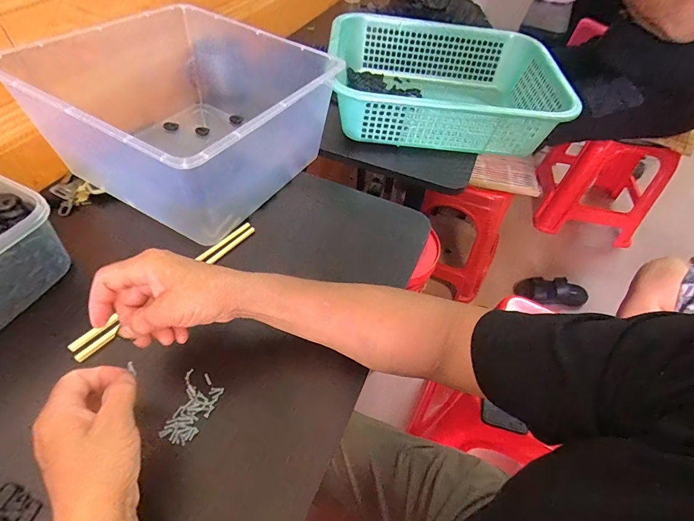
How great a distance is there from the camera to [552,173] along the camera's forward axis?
187.4 centimetres

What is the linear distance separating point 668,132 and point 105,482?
163.5 cm

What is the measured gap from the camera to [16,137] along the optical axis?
46.2 cm

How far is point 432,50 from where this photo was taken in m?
0.729

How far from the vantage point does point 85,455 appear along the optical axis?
0.247 meters

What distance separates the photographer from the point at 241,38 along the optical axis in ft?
1.881

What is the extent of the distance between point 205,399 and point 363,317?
0.540ft

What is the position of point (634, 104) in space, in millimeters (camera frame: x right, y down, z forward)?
(864, -468, 1108)

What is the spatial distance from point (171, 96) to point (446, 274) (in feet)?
3.096

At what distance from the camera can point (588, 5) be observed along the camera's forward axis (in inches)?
47.81

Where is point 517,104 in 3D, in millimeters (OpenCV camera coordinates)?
(326, -298, 710)

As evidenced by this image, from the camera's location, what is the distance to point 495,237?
47.31 inches

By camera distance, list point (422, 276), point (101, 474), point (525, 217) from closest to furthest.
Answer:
1. point (101, 474)
2. point (422, 276)
3. point (525, 217)

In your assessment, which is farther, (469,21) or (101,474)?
(469,21)

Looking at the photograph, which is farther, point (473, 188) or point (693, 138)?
point (693, 138)

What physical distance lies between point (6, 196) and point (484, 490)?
63.1 centimetres

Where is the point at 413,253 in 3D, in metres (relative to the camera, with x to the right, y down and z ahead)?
(0.090, -0.010, 0.502)

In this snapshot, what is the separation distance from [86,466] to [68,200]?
0.379m

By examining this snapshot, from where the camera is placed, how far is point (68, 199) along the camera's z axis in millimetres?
495

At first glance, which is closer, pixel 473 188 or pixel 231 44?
pixel 231 44

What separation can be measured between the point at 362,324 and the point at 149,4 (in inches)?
23.55

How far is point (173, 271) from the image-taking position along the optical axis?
0.306 metres

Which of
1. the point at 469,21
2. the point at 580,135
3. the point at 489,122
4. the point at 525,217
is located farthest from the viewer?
the point at 525,217
